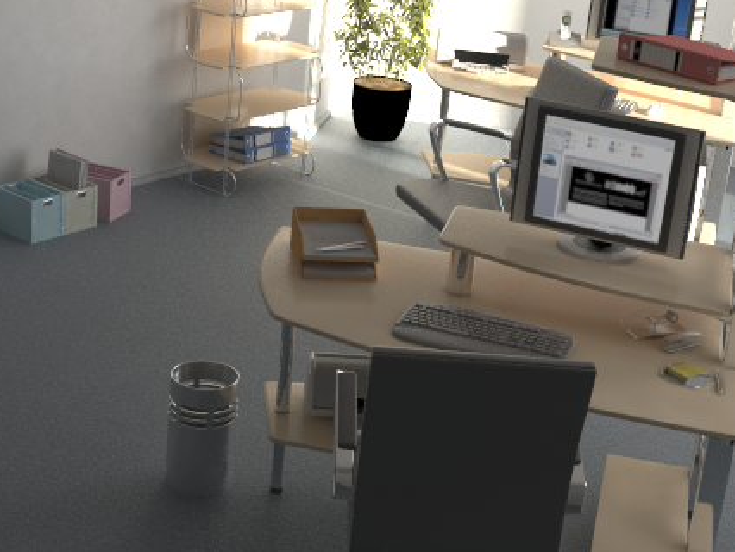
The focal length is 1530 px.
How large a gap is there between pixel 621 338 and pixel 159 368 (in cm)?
193

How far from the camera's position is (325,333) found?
4.12 m

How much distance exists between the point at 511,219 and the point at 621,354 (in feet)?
1.88

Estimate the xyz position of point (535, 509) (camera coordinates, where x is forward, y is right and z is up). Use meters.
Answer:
(3.51, 0.39, -0.54)

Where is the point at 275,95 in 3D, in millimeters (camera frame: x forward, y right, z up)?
(7703, -465, 909)

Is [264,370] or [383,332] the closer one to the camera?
[383,332]

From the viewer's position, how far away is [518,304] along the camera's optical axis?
4431 millimetres

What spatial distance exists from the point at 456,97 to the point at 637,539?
4.80 metres

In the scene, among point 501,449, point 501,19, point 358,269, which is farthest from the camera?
point 501,19

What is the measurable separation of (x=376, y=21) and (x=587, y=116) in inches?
160

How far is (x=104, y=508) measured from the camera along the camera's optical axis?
4.58 metres

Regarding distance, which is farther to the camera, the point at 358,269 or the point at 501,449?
the point at 358,269

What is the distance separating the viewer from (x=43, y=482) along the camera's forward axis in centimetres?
469

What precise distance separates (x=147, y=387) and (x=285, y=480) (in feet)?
2.55

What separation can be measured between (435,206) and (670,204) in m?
1.65

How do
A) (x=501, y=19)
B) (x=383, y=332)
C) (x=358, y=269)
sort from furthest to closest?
(x=501, y=19)
(x=358, y=269)
(x=383, y=332)

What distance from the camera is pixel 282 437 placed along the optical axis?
14.8 ft

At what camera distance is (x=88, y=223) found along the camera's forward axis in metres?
6.78

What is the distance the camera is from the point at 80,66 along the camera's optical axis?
6.92 m

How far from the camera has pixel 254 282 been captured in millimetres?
6370

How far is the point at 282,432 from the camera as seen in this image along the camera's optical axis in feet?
14.9

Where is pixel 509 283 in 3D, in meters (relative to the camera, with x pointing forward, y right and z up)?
(4.58, 0.43, -0.02)

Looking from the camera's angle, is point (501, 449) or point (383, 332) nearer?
point (501, 449)
